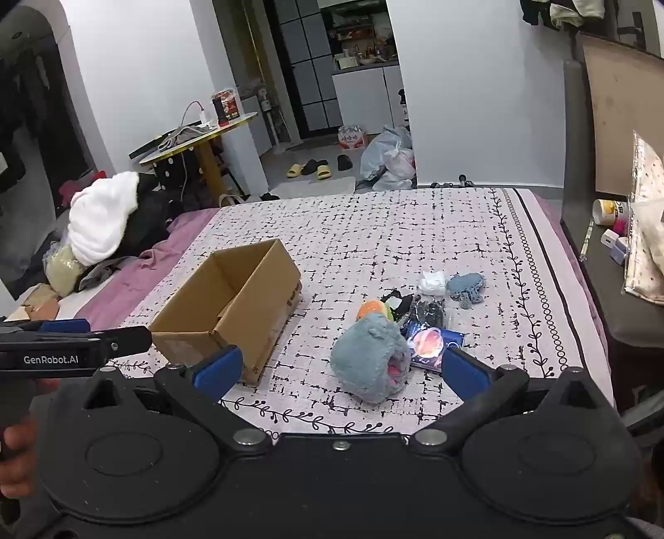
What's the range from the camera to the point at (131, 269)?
Roughly 0.780 meters.
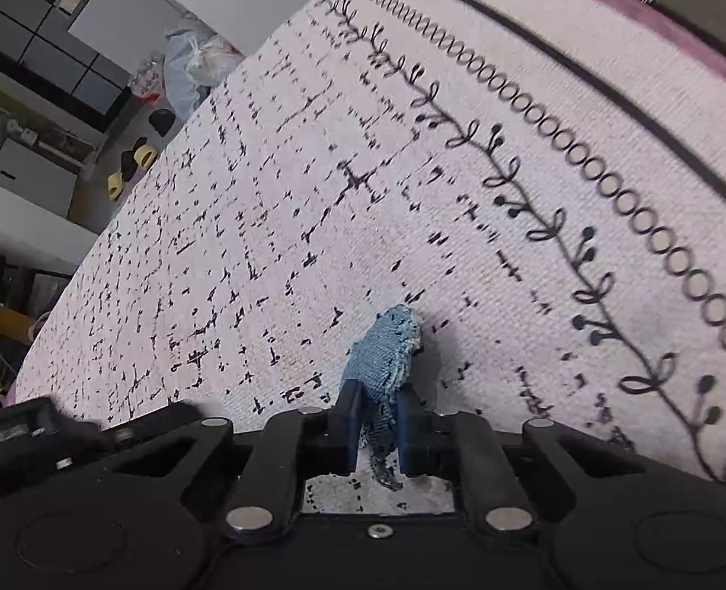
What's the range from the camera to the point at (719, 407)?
Roughly 0.097 meters.
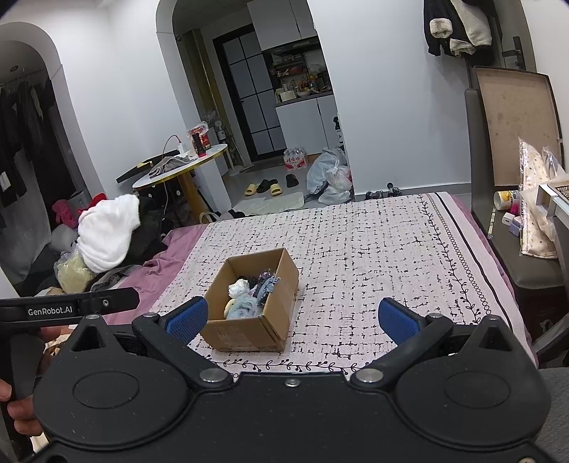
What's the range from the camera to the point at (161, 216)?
Roughly 1.130 meters.
